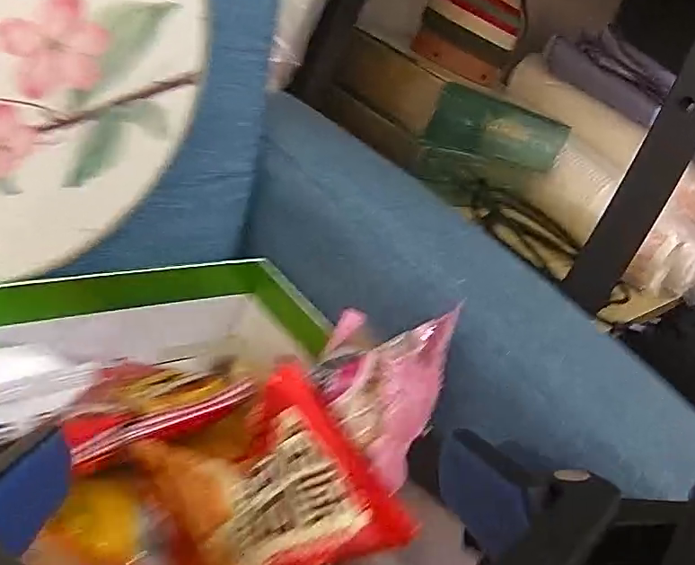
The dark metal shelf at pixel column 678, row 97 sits 12.7 inches from the camera.
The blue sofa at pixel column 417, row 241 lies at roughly 13.2 inches from the camera.
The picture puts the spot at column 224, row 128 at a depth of 13.1 inches.
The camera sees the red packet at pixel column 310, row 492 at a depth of 8.9 inches.
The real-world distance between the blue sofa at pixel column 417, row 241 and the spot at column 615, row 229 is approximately 4.7 inches.
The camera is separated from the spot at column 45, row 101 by 9.3 inches.
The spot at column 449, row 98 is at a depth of 17.5 inches.
